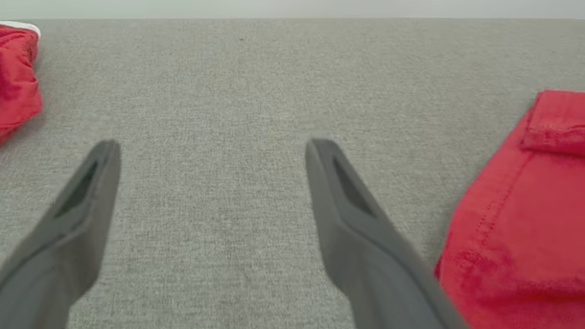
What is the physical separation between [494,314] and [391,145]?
4.09 inches

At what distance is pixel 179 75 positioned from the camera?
330mm

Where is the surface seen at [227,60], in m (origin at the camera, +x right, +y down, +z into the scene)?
(-0.049, -0.079, 0.353)

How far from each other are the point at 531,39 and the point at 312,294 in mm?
340

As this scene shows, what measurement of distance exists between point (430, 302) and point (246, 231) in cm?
16.5

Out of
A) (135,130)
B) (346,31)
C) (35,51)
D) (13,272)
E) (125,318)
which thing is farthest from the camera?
(346,31)

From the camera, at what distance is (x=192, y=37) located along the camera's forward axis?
383 millimetres

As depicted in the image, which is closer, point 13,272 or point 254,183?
point 13,272

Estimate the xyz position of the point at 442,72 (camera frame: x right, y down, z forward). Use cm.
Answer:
(10.8, -6.9, 36.4)

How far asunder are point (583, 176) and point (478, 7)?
0.426 metres

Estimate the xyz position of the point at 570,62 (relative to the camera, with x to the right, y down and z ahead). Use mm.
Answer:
(216, -81, 402)

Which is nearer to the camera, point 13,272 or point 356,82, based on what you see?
point 13,272

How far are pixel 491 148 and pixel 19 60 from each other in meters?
0.292

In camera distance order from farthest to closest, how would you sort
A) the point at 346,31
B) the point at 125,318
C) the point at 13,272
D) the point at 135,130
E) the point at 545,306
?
the point at 346,31 > the point at 135,130 > the point at 545,306 > the point at 125,318 > the point at 13,272

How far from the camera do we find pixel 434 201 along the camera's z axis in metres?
0.263

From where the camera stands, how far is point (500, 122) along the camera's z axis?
321 millimetres

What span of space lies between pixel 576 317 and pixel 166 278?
0.174m

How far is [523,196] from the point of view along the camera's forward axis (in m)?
0.254

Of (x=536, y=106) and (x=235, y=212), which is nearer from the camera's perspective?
(x=235, y=212)

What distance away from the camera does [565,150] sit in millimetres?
289

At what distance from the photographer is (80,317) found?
0.195 meters

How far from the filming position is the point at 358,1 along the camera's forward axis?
1.982ft

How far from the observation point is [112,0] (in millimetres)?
544
